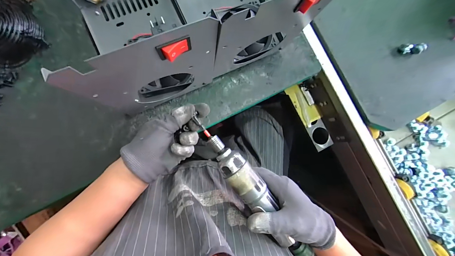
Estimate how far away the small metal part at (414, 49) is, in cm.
39.3
